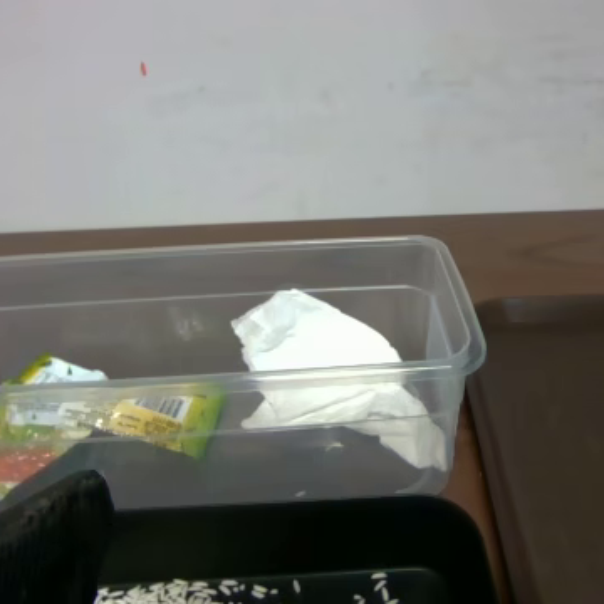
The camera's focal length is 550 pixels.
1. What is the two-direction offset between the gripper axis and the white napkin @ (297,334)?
Left: 4.7 centimetres and down: 9.9 centimetres.
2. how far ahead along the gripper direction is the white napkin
Approx. 23.2 centimetres.
